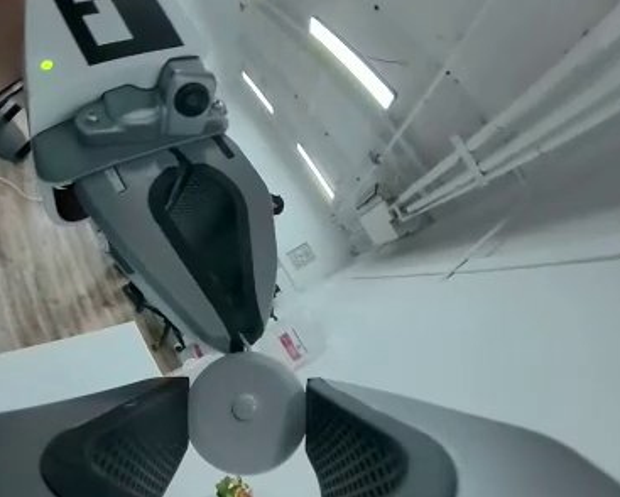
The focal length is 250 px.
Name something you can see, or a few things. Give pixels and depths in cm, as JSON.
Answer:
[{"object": "tape measure", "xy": [245, 409], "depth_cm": 8.6}]

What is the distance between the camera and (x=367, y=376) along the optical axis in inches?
37.16

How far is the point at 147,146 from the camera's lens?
0.106m

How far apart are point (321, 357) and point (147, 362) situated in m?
0.980

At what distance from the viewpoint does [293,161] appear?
563.5 centimetres

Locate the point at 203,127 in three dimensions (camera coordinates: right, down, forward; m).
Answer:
(-0.057, -0.068, 0.127)

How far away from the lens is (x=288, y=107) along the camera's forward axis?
4.884 metres

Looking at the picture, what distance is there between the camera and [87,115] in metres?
0.079

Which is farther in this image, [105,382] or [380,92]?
[380,92]

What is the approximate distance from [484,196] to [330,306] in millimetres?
1935

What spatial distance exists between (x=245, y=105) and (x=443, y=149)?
463.5 cm

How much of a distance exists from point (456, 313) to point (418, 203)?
64.93 inches

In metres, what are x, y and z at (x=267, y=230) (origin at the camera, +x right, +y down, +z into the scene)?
(-0.023, -0.010, 0.139)

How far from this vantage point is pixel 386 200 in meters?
3.245

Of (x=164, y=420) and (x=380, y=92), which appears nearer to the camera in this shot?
(x=164, y=420)

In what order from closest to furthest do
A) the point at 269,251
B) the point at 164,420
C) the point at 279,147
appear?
the point at 164,420
the point at 269,251
the point at 279,147

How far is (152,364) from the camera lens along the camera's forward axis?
64.7cm

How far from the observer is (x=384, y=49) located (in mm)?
2445
